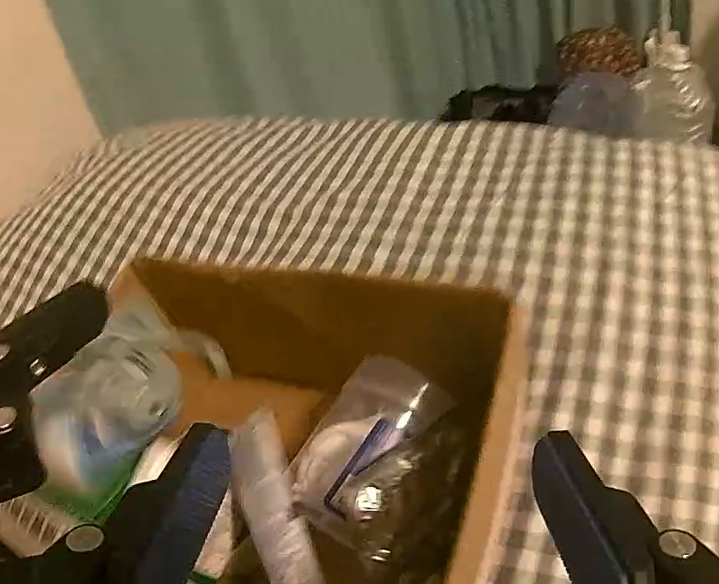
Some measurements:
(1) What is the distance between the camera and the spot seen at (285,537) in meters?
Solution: 0.205 metres
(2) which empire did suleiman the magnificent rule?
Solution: the ottoman empire
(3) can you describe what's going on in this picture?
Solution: an open cardboard box holding several items, some in clear plastic, sits on a checked fabric surface that looks like a bed. dark gripper fingers reach in from the edges of the view. behind it there's a greenish curtain, with a few objects including clear plastic ones in the far right corner.
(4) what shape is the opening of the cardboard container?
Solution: it looks rectangular, with straight sides and square corners.
